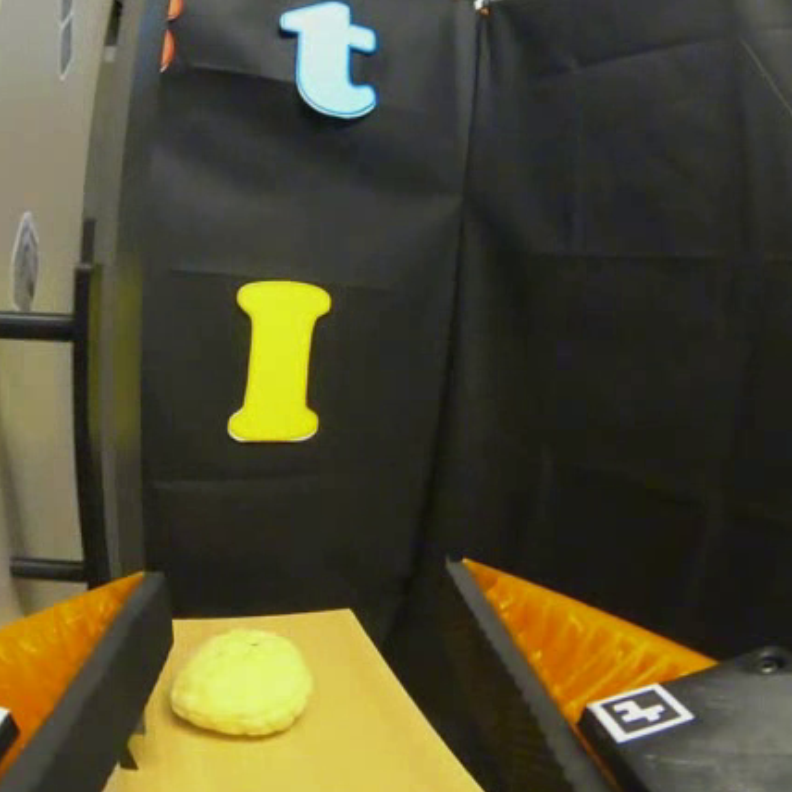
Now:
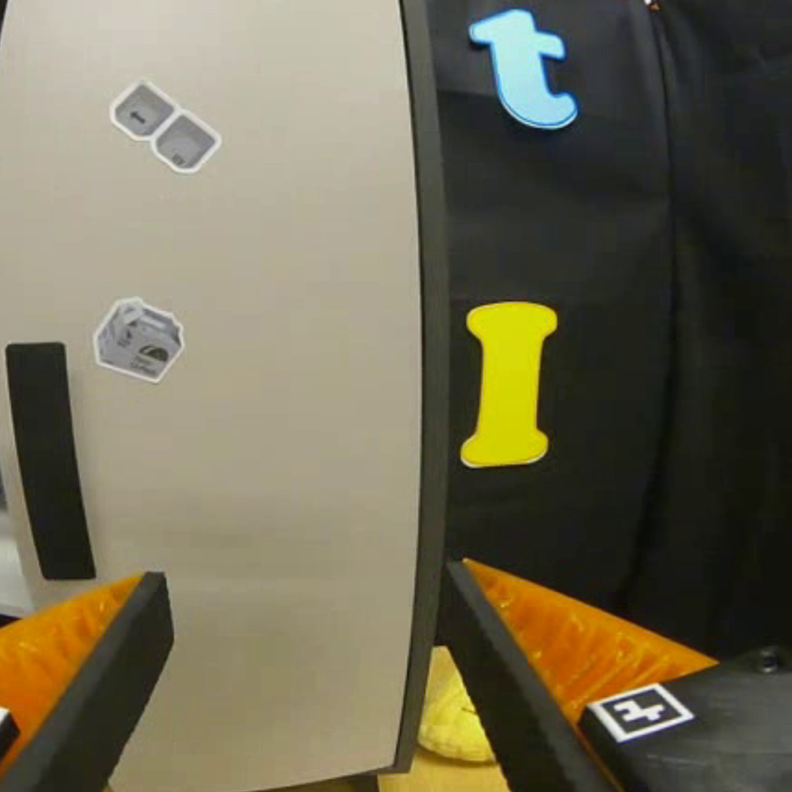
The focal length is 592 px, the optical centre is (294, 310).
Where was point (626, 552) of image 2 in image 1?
[408, 539]
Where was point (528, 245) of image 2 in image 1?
[308, 227]
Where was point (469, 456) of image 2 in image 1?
[235, 429]
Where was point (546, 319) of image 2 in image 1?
[320, 300]
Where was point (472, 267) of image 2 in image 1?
[245, 244]
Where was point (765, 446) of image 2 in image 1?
[541, 437]
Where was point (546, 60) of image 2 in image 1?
[355, 52]
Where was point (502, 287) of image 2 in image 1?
[275, 266]
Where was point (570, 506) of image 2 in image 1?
[343, 487]
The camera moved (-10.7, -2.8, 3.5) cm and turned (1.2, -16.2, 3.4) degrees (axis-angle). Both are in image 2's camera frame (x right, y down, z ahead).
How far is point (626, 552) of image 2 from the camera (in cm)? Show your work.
Match in image 1: (408, 539)
Lens distortion: too large to triangulate
Depth ≈ 100.3 cm
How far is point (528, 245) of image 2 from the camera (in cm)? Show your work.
Match in image 1: (308, 227)
Lens distortion: too large to triangulate
Depth ≈ 98.3 cm
